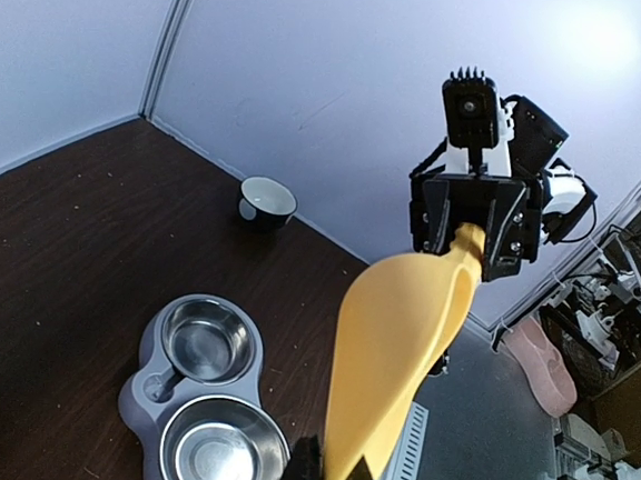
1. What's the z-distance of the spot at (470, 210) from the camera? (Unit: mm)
250mm from the camera.
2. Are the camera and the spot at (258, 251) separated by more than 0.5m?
yes
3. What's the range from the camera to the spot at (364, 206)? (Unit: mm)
796mm from the camera.
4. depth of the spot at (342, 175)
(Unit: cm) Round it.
78cm or so.
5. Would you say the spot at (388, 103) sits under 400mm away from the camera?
no
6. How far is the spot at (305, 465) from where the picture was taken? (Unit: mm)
74mm, roughly.
